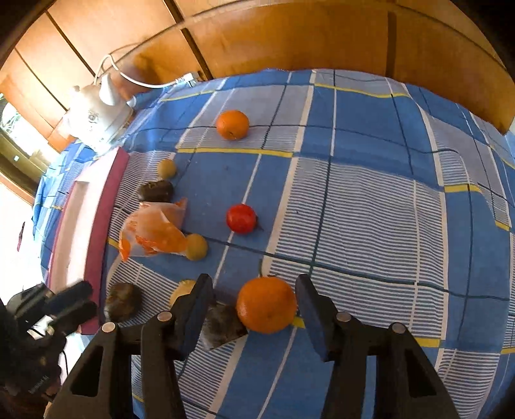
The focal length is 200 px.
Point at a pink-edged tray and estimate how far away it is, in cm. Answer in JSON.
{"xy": [86, 256], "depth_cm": 18.3}
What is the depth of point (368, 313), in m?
0.12
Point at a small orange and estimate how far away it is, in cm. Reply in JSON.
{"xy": [267, 301], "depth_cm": 12.0}
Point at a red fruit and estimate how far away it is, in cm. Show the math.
Pixel: (240, 219)
Edges: (233, 206), (250, 232)
Size in pixels = sqrt((250 - 233)**2 + (232 - 206)**2) = 31 px
Physical size ~ 2.7 cm
Distance from the camera = focal length * physical size / size in pixels = 200 * 2.7 / 31 = 17.4 cm
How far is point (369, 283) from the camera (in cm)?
13.3
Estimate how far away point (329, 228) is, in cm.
16.1
